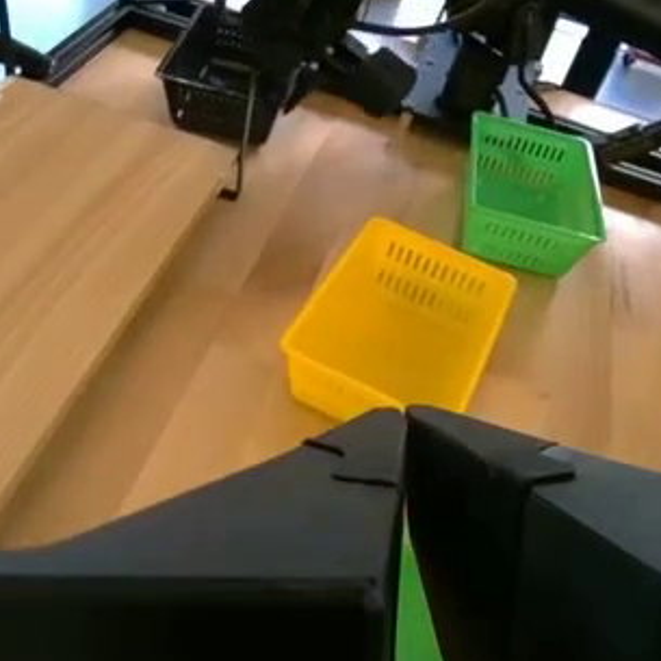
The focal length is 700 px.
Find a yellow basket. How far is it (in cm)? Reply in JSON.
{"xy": [389, 339], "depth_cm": 51.8}
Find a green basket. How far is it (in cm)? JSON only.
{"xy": [553, 200], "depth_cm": 69.0}
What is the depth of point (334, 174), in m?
0.66
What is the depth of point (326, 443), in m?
0.08
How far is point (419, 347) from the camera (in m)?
0.52
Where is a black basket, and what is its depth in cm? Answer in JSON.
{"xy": [206, 118], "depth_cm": 63.1}
